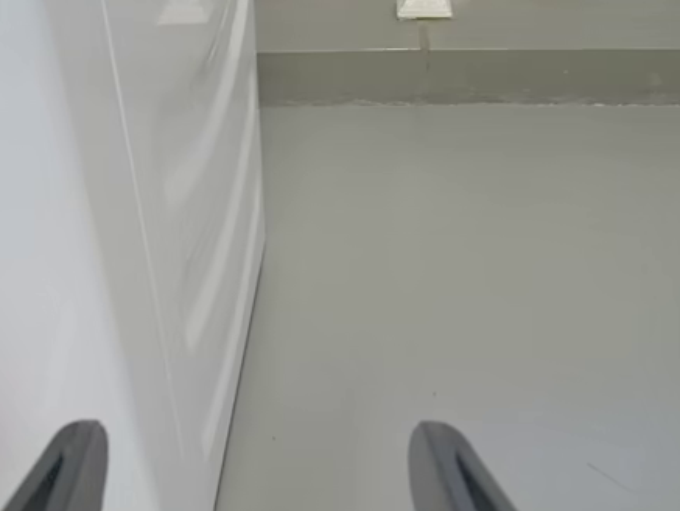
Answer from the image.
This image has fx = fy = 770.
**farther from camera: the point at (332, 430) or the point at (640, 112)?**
The point at (640, 112).

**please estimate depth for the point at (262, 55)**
91.6 centimeters.

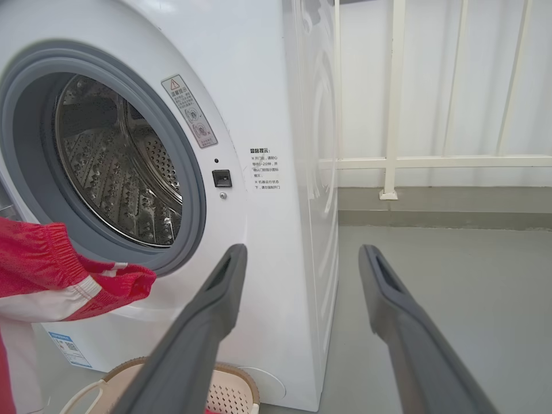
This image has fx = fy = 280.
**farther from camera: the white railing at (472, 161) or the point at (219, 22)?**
The white railing at (472, 161).

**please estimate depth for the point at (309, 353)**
40.6 centimeters.

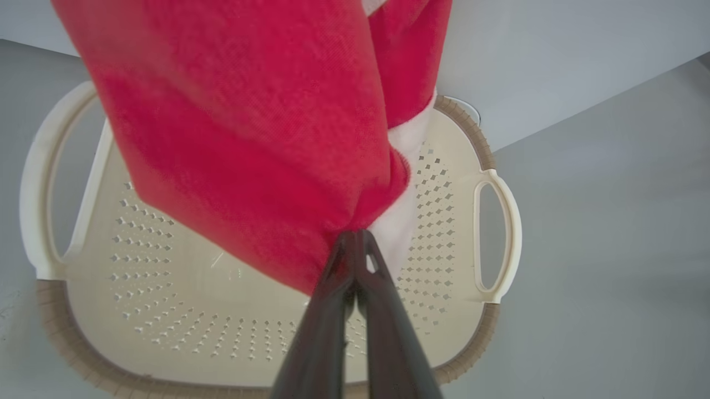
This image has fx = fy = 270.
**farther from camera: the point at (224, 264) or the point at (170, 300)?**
The point at (224, 264).

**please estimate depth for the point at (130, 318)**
19.3 centimeters.

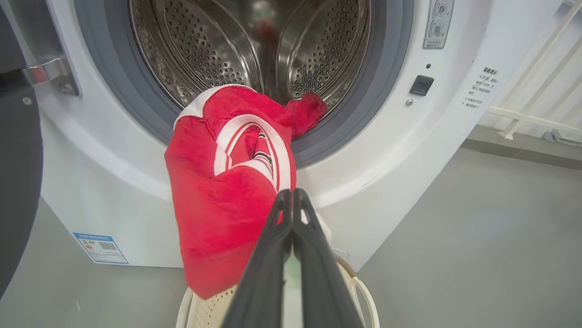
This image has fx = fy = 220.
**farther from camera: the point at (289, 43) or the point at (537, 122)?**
The point at (537, 122).

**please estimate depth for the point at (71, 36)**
19.5 centimeters.

